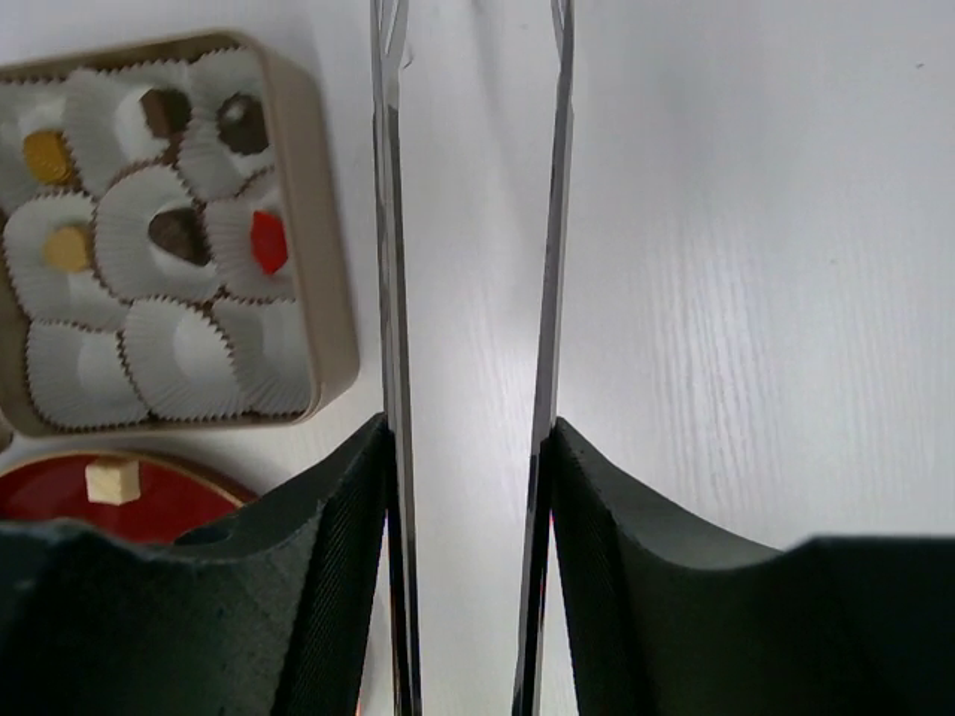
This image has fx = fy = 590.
### If the centre marker had to be moved to sit on the red plate at pixel (184, 495), should the marker go right or left?
left

### In a vertically flipped version of this photo, is the red plate at pixel (184, 495) on the right or left?
left

